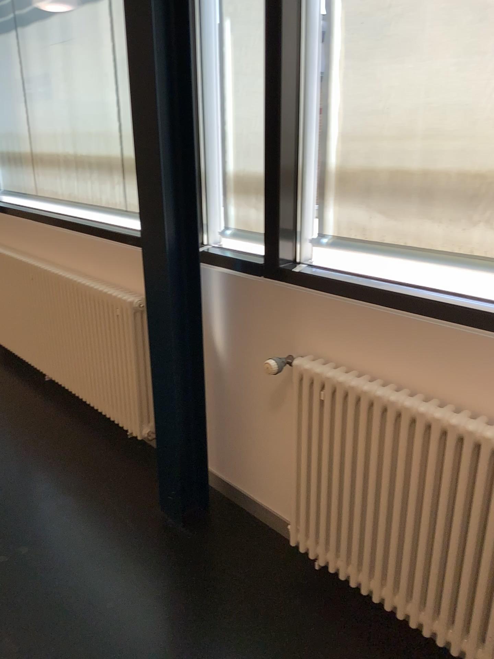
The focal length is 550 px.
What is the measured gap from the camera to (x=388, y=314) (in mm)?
1680

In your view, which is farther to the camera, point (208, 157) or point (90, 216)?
point (90, 216)

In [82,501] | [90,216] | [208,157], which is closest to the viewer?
[208,157]

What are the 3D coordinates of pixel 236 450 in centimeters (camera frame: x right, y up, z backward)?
(-4, -58, -248)

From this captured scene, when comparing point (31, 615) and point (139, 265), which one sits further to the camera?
point (139, 265)

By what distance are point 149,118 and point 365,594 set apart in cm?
179

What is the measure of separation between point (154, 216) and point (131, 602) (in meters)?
1.38

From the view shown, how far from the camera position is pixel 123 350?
2846 millimetres

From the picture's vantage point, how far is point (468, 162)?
164cm

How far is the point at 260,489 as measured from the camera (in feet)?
7.88

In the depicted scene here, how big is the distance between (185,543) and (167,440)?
44 cm

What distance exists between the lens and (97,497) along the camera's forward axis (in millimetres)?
2520

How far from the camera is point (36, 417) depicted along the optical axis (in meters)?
3.26

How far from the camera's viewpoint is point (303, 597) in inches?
77.1

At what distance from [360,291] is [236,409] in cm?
90

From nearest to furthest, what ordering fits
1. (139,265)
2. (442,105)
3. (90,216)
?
(442,105), (139,265), (90,216)

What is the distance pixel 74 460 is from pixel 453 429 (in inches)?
78.6

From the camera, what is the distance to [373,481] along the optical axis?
174cm

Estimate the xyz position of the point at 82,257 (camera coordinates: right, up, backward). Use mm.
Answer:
(-957, 379, -3213)

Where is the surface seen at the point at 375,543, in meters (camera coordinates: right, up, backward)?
(0.42, -0.72, -1.78)

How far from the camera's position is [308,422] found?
1.94 m

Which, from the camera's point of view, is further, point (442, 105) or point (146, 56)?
point (146, 56)

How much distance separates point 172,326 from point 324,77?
3.41 ft
